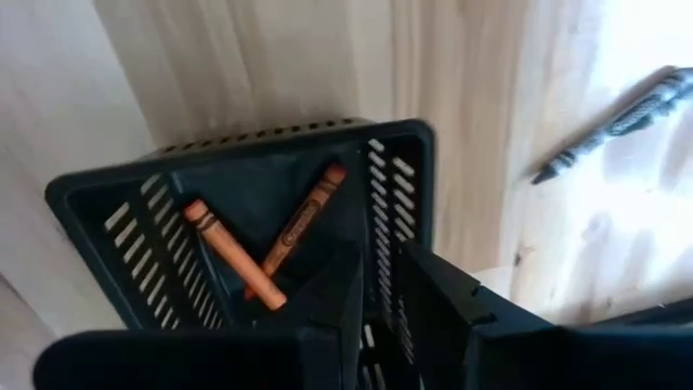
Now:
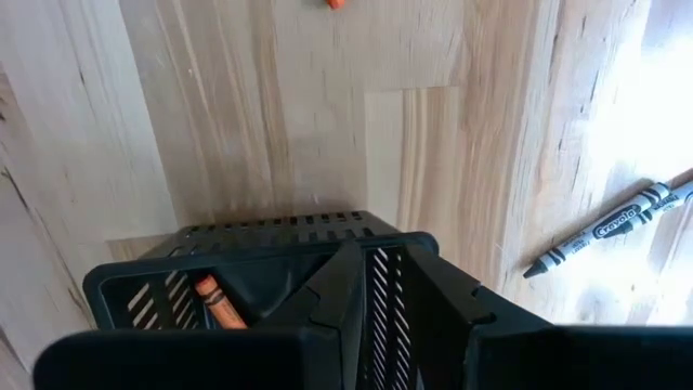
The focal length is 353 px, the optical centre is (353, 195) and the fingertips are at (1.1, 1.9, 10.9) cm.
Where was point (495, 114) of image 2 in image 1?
out of view
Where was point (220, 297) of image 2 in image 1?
[212, 221]
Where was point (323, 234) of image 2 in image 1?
[310, 132]
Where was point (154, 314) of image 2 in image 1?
[140, 235]
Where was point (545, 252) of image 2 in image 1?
[555, 156]
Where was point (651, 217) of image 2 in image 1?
[674, 108]
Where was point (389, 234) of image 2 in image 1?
[383, 124]
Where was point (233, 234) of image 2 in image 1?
[212, 146]
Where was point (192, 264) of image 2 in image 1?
[167, 169]
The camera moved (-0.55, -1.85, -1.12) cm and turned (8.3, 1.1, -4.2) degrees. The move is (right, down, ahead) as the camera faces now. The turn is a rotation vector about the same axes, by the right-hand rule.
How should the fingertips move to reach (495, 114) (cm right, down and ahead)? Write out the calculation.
Same point in image 1: out of view, so can't triangulate
Depth by eye ~ 16.6 cm
Right of the camera = (x - centre x) * depth / focal length = (495 - 353) * 16.6 / 353 = 6.7 cm
Down from the camera = (y - centre y) * depth / focal length = (114 - 195) * 16.6 / 353 = -3.8 cm
Offset = (right, down, depth) - fingertips = (6.7, -3.8, 16.6) - (1.1, 1.9, 10.9) = (5.6, -5.7, 5.7) cm
Would the fingertips close on that exact spot? no
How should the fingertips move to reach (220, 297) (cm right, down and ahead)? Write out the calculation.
Same point in image 1: (212, 221)
Lens distortion: small
With the camera's turn undone = (212, 221) rotated by (-8.3, -1.1, 4.2) degrees = (198, 263)
Disparity in y = 263 - 297 = -34 px
Pixels from centre = 263 - 195 = 68 px
Depth = (focal length * move down - pixels from centre * move ahead) / disparity = (353 * (-1.85) - 68 * (-1.12)) / (-34) = (-653.05 - (-76.16)) / (-34) = -576.89 / (-34) = 17.0 cm
Right of the camera = (x - centre x) * depth / focal length = (220 - 353) * 17.0 / 353 = -6.4 cm
Down from the camera = (y - centre y) * depth / focal length = (297 - 195) * 17.0 / 353 = 4.9 cm
Offset = (right, down, depth) - fingertips = (-6.4, 4.9, 17.0) - (1.1, 1.9, 10.9) = (-7.5, 3.0, 6.1) cm
Would the fingertips close on that exact spot? no
